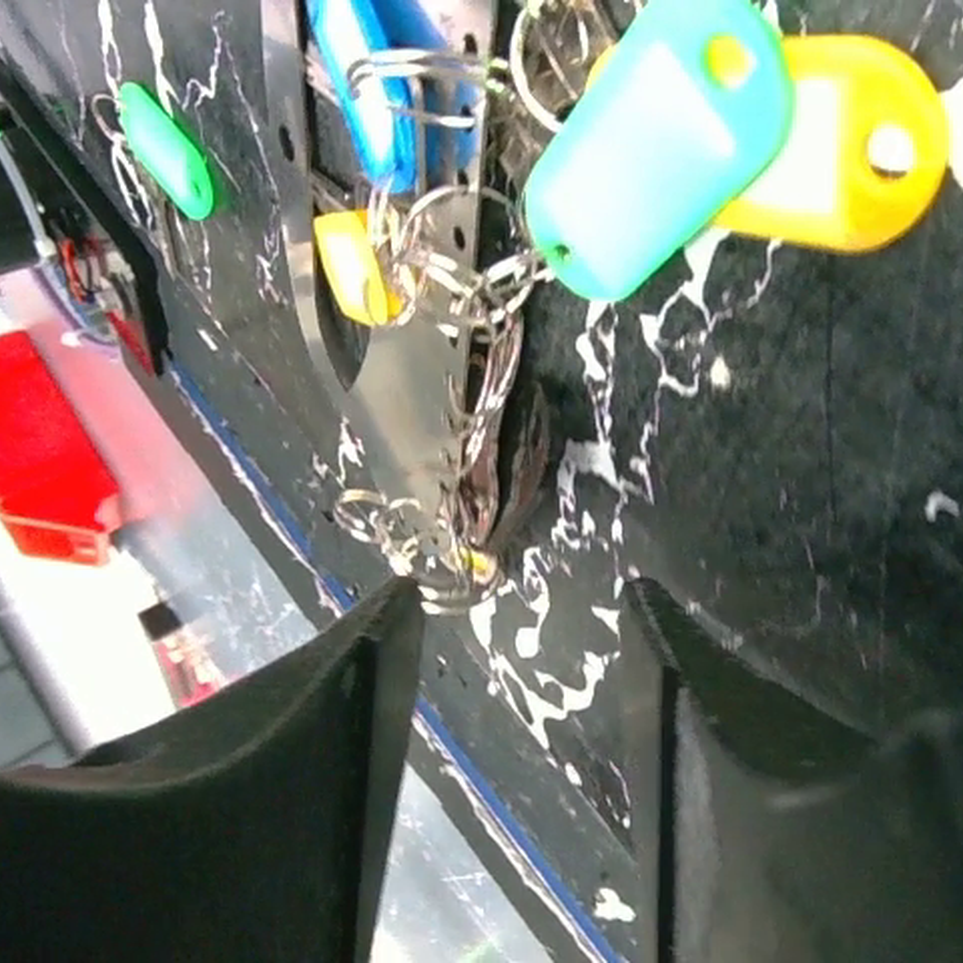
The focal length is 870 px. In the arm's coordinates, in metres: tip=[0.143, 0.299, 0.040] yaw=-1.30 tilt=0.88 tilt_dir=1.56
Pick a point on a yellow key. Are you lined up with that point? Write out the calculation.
Yellow key: at (839, 195)
Going straight down, the gripper lands at: (620, 530)
Gap right in the picture ~ 0.035 m
Gap up in the picture ~ 0.073 m
Picture right, in the arm's axes = (cos(yaw), sin(yaw)) = (cos(-1.30), sin(-1.30)) = (0.267, -0.964)
Picture up, in the arm's axes = (-sin(yaw), cos(yaw)) = (0.964, 0.267)
Move = gap right * picture right + gap up * picture up = 0.035 * (0.267, -0.964) + 0.073 * (0.964, 0.267) = (0.080, -0.014) m
Goal = tip + move = (0.143, 0.299) + (0.080, -0.014) = (0.223, 0.285) m
Distance to move = sqrt(0.080**2 + (-0.014)**2) = 0.081 m
Lined up (within 0.02 m)? 0.081 >= 0.02, so no
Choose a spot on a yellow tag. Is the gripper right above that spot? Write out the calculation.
Yellow tag: at (368, 301)
Going straight down, the gripper lands at: (620, 530)
Gap right in the picture ~ -0.059 m
Gap up in the picture ~ 0.029 m
Picture right, in the arm's axes = (cos(yaw), sin(yaw)) = (cos(-1.30), sin(-1.30)) = (0.267, -0.964)
Picture up, in the arm's axes = (-sin(yaw), cos(yaw)) = (0.964, 0.267)
Move = gap right * picture right + gap up * picture up = -0.059 * (0.267, -0.964) + 0.029 * (0.964, 0.267) = (0.012, 0.065) m
Goal = tip + move = (0.143, 0.299) + (0.012, 0.065) = (0.155, 0.364) m
Distance to move = sqrt(0.012**2 + 0.065**2) = 0.066 m
Lined up (within 0.02 m)? 0.066 >= 0.02, so no
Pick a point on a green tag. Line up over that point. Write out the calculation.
Green tag: at (161, 145)
Going straight down, the gripper lands at: (620, 530)
Gap right in the picture ~ -0.176 m
Gap up in the picture ~ 0.034 m
Picture right, in the arm's axes = (cos(yaw), sin(yaw)) = (cos(-1.30), sin(-1.30)) = (0.267, -0.964)
Picture up, in the arm's axes = (-sin(yaw), cos(yaw)) = (0.964, 0.267)
Move = gap right * picture right + gap up * picture up = -0.176 * (0.267, -0.964) + 0.034 * (0.964, 0.267) = (-0.014, 0.179) m
Goal = tip + move = (0.143, 0.299) + (-0.014, 0.179) = (0.129, 0.478) m
Distance to move = sqrt((-0.014)**2 + 0.179**2) = 0.180 m
Already lined up (within 0.02 m)? 0.180 >= 0.02, so no
